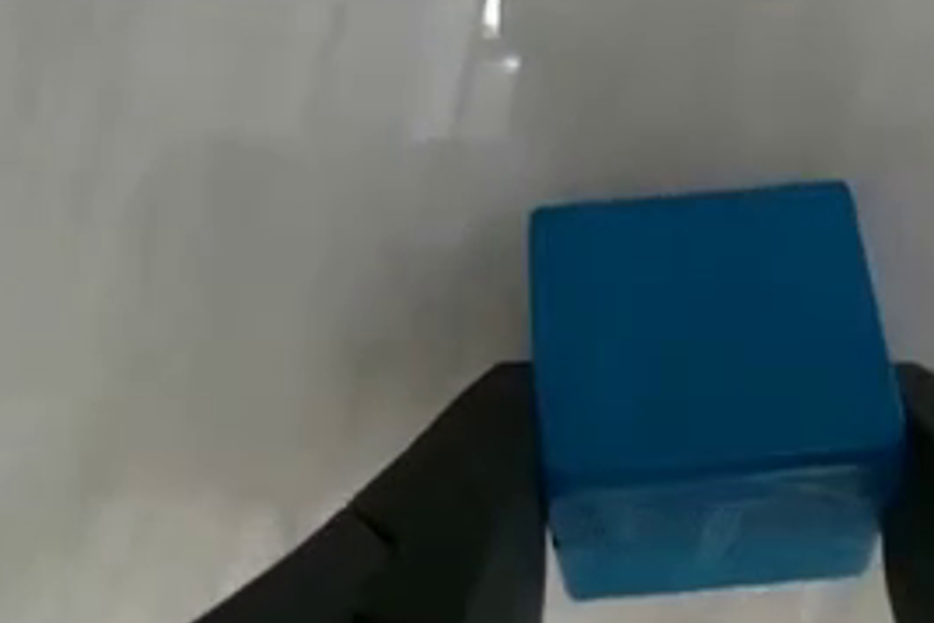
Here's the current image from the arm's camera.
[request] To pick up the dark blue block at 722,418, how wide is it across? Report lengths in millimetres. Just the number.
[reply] 30
